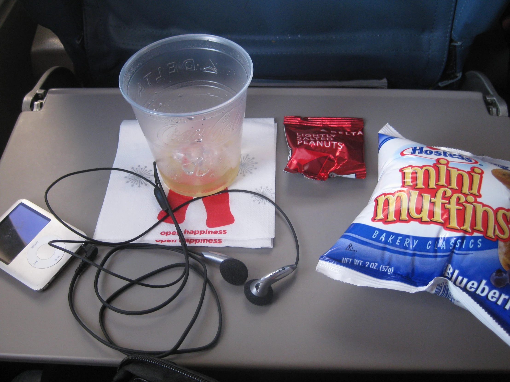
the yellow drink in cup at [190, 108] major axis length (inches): 4.4
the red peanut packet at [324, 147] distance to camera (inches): 12.9
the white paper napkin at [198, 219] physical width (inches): 4.7
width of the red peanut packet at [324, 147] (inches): 2.2
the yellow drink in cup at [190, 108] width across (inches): 2.9
